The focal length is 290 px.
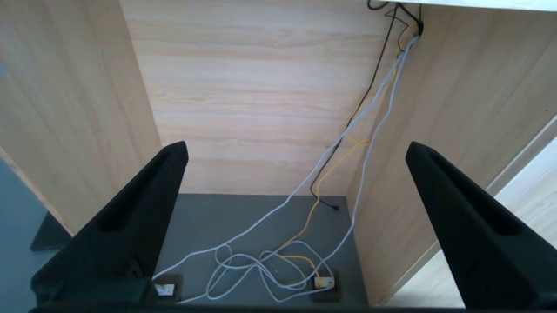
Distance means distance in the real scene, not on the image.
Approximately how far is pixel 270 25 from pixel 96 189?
552mm

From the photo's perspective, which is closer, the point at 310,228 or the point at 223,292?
the point at 223,292

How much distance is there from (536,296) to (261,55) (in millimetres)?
799

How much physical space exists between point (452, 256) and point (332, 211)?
1.096 meters

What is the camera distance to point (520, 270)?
7.3 cm

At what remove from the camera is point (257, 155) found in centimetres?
105.5

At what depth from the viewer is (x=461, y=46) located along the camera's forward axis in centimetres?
57.8

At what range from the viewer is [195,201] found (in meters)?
1.156

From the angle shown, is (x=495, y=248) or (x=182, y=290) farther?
(x=182, y=290)

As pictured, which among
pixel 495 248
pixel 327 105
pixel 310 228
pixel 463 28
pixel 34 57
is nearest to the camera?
pixel 495 248

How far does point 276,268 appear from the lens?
1.033 meters

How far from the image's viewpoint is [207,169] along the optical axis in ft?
3.615

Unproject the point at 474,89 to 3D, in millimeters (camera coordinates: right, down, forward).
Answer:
(361, -149, 544)

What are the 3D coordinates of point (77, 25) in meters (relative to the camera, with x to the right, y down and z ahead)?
(-0.372, -0.269, 0.547)

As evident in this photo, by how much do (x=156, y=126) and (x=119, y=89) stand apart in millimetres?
237

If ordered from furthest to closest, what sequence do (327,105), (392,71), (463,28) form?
1. (327,105)
2. (392,71)
3. (463,28)

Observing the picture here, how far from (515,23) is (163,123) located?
878 millimetres

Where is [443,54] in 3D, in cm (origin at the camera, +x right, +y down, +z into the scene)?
(35.2, -24.7, 62.9)

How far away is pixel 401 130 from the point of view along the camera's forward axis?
79.4cm

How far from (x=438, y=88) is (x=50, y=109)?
74.7 centimetres

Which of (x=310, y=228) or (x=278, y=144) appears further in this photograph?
(x=310, y=228)

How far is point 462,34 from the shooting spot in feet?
1.891

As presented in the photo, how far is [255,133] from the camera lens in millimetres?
984
